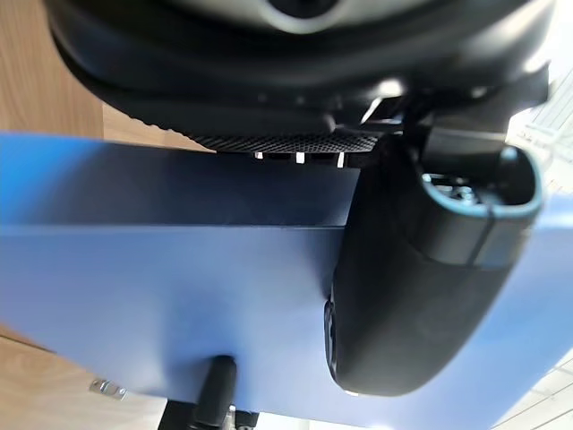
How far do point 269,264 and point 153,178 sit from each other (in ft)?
0.152

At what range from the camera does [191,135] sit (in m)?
0.066

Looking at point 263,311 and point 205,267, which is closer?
point 205,267

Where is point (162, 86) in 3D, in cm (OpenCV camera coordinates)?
(-2.5, -2.7, 5.0)

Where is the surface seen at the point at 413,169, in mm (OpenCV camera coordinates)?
(20, -10, 46)

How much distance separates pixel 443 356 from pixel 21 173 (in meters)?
0.131

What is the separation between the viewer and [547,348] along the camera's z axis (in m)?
0.160

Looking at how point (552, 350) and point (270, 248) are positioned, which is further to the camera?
point (552, 350)

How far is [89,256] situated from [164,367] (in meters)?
0.100

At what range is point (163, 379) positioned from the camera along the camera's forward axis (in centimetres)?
15.9

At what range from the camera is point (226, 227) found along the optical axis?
7.9cm

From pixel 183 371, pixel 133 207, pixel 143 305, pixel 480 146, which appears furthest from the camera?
pixel 183 371

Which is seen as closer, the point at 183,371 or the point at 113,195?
the point at 113,195

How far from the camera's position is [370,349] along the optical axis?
0.068 meters

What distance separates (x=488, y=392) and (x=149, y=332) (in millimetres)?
237

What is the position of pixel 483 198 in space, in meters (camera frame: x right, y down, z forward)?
(0.032, -0.005, 0.047)

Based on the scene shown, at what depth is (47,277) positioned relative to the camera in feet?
0.315

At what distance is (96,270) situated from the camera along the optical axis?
9.6 cm

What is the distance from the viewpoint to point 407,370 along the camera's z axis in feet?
0.243

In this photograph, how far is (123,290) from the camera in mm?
108

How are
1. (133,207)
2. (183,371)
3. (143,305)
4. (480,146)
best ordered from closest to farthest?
(480,146) < (133,207) < (143,305) < (183,371)

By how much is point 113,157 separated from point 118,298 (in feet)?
0.199

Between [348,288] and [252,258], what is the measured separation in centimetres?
3.6
